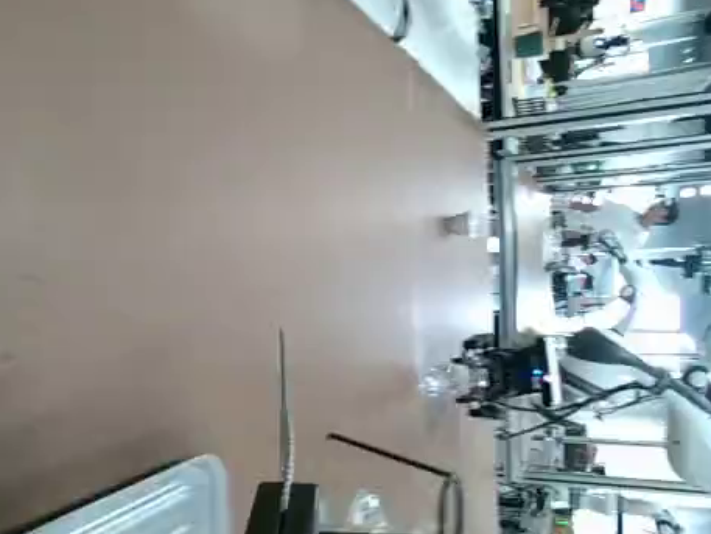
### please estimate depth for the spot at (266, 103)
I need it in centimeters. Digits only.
48.6

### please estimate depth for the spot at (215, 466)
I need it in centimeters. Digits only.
37.1

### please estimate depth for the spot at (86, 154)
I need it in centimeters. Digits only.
30.0

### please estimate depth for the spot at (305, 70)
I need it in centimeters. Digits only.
56.1

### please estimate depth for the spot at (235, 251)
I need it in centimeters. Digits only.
43.1

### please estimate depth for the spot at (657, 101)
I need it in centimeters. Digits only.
142.5

